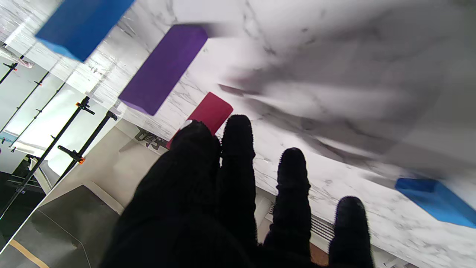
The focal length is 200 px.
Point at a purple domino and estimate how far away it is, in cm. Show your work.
Pixel: (147, 89)
Endpoints: (134, 108), (194, 25)
Size in the image = √((194 − 134)² + (108 − 25)²) = 102 px
Actual size ≈ 4.4 cm
Depth = focal length × actual size ÷ size in the image = 200 × 4.4 ÷ 102 = 8.6 cm
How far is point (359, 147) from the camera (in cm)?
11.0
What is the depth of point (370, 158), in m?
0.114
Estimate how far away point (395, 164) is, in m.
0.106
